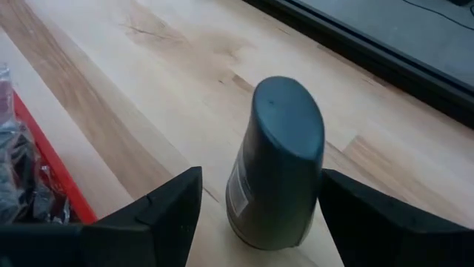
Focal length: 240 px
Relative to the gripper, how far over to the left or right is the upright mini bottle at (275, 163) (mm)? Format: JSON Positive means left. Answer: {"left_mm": -2}
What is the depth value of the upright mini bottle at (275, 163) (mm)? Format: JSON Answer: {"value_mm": 76}
